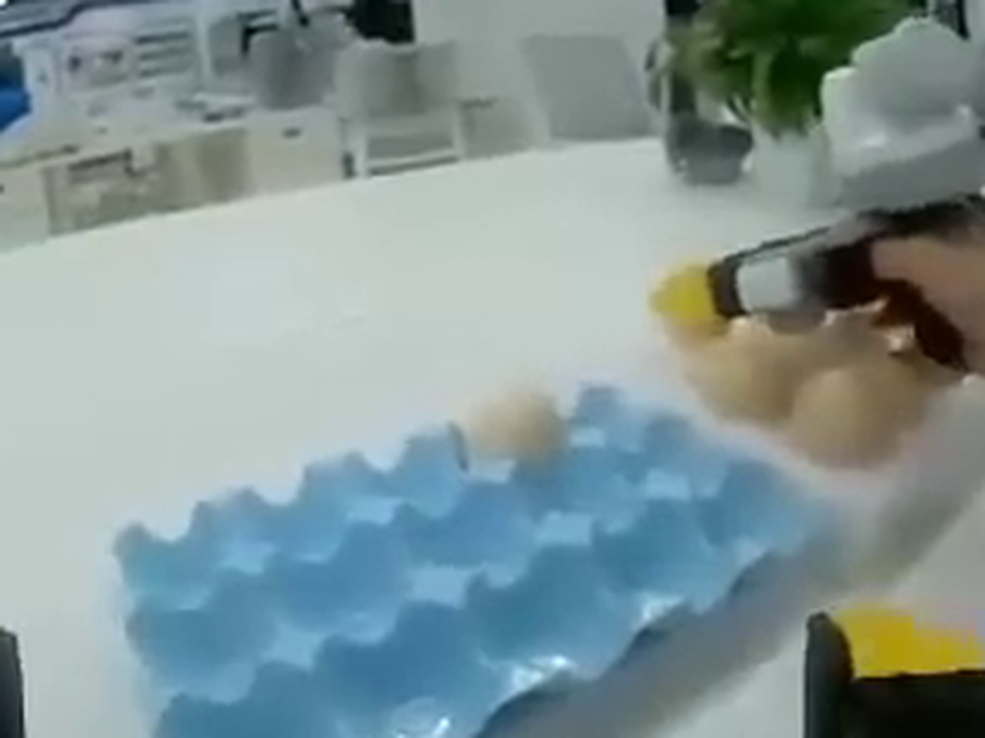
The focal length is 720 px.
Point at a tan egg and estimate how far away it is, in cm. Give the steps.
Pixel: (512, 428)
Endpoints: (462, 424), (563, 424)
Apparent size = 563 - 462 = 101 px
Actual size ≈ 4.2 cm
Distance from the camera = focal length * actual size / apparent size = 720 * 4.2 / 101 = 29.9 cm
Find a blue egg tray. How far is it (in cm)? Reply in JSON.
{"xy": [340, 631], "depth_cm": 20.1}
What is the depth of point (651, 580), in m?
0.22
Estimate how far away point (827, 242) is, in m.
0.27
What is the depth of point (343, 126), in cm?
297.2
